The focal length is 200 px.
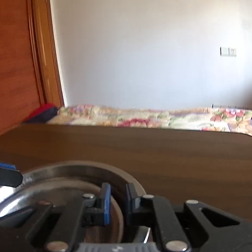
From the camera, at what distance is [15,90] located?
1163 millimetres

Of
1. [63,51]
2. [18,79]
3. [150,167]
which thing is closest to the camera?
[150,167]

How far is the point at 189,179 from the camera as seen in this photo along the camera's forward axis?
0.269 metres

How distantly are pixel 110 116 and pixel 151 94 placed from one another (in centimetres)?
88.2

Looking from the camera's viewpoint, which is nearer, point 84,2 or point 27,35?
point 27,35

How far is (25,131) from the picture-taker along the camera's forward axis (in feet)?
1.728

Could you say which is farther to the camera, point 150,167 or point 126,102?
point 126,102

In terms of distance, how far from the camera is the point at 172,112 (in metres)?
1.365

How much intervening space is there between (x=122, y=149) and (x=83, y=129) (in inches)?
6.24

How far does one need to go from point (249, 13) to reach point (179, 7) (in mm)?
729

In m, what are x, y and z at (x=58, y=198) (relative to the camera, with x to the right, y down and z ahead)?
(-0.062, 0.066, 0.171)

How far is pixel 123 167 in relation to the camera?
31.4cm

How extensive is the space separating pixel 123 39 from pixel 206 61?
88.9cm

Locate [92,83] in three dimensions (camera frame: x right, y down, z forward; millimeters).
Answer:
(-388, -507, 2326)

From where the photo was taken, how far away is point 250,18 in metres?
1.520

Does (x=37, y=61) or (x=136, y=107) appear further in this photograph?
(x=136, y=107)

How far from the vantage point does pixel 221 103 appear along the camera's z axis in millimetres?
1936

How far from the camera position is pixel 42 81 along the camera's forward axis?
1.379 meters

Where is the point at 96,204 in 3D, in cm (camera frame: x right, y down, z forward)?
(-1.5, 4.0, 9.8)

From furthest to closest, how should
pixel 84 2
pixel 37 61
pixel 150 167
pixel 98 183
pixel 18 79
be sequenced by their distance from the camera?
pixel 84 2
pixel 37 61
pixel 18 79
pixel 150 167
pixel 98 183

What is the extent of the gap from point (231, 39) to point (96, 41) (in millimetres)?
1437

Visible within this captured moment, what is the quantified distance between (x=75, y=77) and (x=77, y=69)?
0.361 feet

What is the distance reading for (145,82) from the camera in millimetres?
2128
